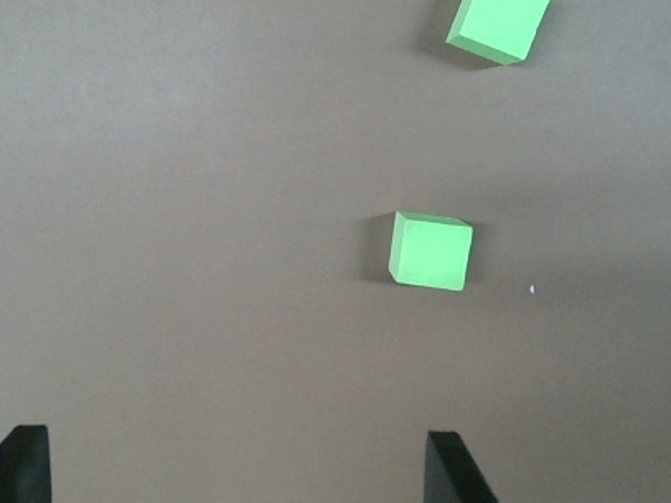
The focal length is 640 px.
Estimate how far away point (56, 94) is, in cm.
62.8
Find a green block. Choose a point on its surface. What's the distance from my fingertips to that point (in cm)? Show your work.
Where the fingertips would meet: at (238, 463), depth ≈ 16.4 cm
Green block: at (502, 7), depth ≈ 53.7 cm
Forward = object depth − fingertip depth = 53.7 − 16.4 = 37.3 cm
Right of the fingertips ≈ 19.9 cm
Down from the fingertips ≈ -24.3 cm
Total distance = √(forward² + right² + down²) = √(37.3² + 19.9² + (-24.3)²) = 48.8 cm
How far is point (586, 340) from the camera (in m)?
0.64
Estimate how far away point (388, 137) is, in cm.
61.9
